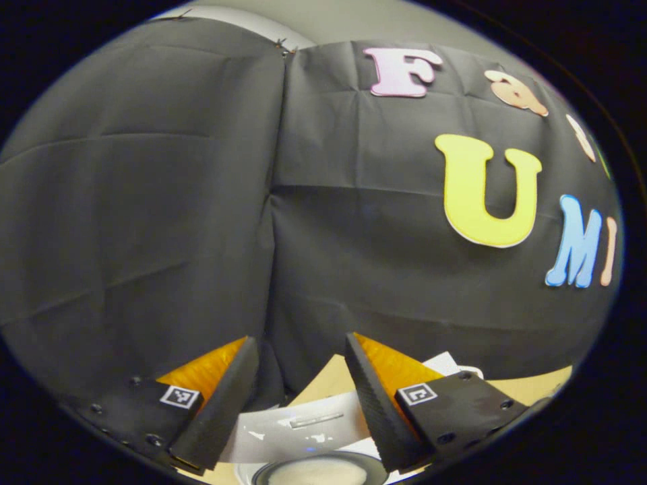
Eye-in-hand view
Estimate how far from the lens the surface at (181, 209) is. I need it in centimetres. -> Roughly 47 cm.
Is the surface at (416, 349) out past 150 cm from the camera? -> Nope.
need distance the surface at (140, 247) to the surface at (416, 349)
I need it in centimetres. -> Roughly 93 cm.
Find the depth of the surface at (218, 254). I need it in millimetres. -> Roughly 575 mm.
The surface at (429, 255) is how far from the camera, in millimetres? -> Roughly 575 mm.
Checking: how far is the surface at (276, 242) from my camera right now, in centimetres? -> Roughly 73 cm.
